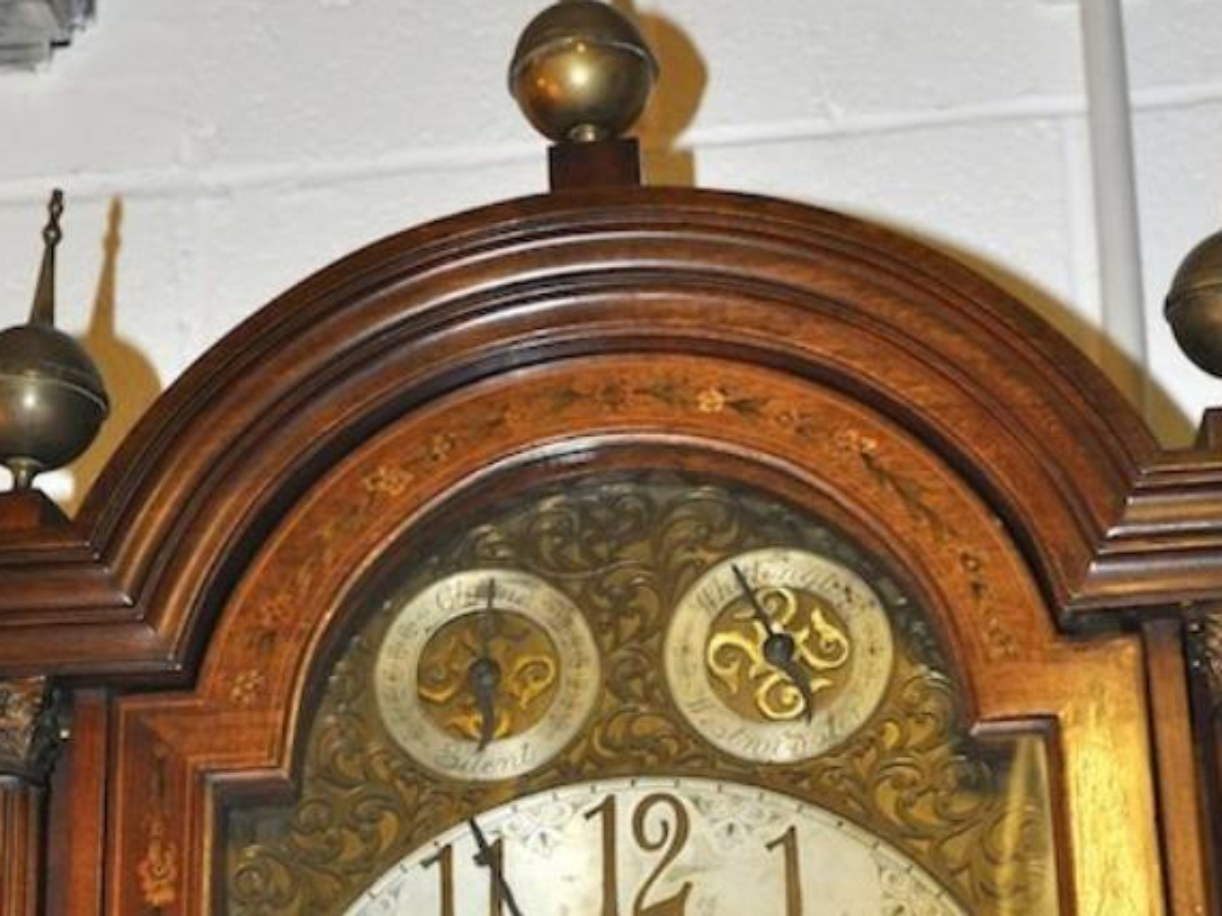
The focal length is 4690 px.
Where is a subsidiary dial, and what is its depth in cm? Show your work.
Pixel: (486, 675)
Endpoints: (382, 718), (591, 632)
Size in the image = √((591 − 382)² + (718 − 632)²) = 226 px
Physical size ≈ 8.6 cm
Distance from the camera = focal length × physical size ÷ size in the image = 4690 × 8.6 ÷ 226 = 178.5 cm
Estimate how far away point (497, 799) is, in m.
1.78
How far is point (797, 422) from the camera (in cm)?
178.6
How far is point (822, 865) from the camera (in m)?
1.75
